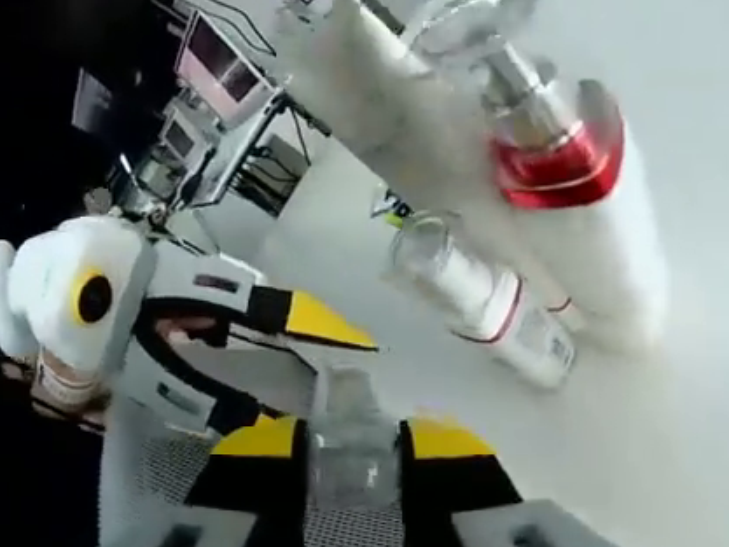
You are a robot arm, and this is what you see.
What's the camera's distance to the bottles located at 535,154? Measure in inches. 3.1 in
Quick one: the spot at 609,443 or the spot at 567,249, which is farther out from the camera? the spot at 609,443
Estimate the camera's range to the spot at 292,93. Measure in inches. 4.6 in
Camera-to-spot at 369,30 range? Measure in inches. 2.9 in
